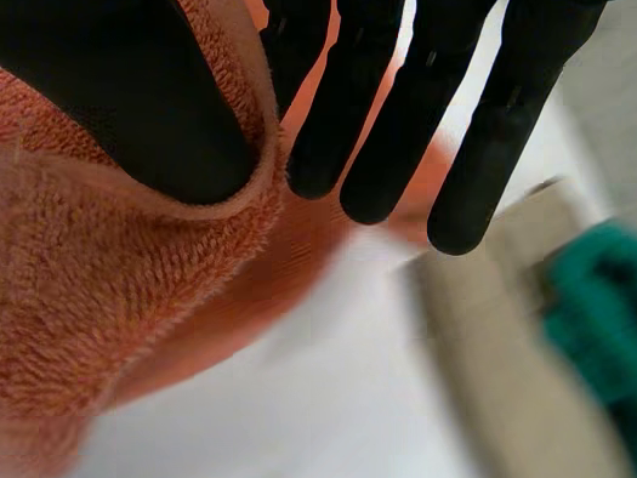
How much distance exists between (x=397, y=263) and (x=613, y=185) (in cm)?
43.7

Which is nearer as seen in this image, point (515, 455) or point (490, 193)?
point (490, 193)

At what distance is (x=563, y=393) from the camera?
0.778ft

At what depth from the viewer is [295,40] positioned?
13.0 cm

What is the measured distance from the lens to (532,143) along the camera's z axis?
457 millimetres

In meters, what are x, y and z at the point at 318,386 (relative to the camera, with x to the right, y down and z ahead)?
(0.000, 0.068, 0.221)

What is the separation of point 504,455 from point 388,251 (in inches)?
4.50

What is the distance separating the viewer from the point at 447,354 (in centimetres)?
25.9

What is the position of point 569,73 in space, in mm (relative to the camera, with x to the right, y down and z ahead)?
(304, -201, 582)

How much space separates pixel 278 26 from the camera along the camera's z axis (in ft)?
0.424

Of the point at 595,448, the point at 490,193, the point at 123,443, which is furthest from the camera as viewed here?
the point at 595,448

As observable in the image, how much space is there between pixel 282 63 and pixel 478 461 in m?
0.231

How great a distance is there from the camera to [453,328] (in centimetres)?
24.7

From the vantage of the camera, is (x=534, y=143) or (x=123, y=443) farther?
(x=534, y=143)

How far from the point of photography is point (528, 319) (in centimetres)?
24.0

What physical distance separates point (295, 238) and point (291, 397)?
73mm

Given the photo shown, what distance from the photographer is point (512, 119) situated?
4.68 inches

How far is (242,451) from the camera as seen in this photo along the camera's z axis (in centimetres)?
20.0

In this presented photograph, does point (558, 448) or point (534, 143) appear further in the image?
point (534, 143)

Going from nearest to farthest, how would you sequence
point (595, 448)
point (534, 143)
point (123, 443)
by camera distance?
point (123, 443) → point (595, 448) → point (534, 143)

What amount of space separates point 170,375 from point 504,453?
0.529ft

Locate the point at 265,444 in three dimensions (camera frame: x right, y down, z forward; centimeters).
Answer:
(-2.3, 8.9, 20.5)

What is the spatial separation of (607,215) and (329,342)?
455 mm
